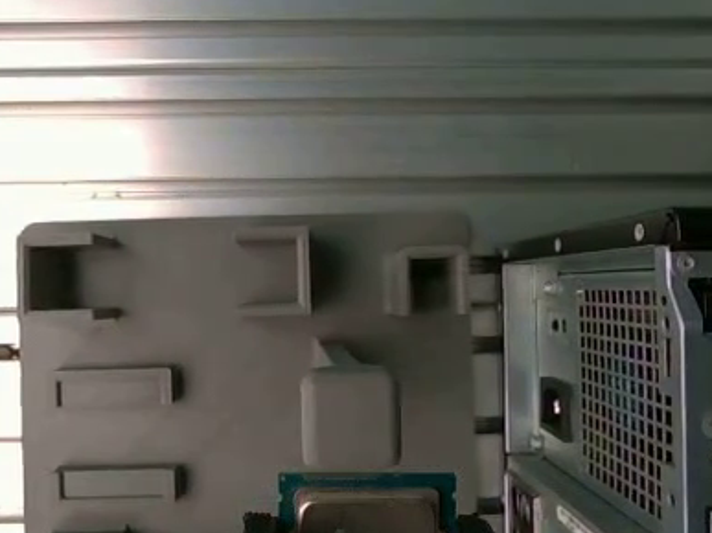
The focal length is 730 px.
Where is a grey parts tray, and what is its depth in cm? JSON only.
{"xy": [205, 359], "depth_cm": 35.1}
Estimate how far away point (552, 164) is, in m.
0.363
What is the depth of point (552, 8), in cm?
36.5
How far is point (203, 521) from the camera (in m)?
0.350
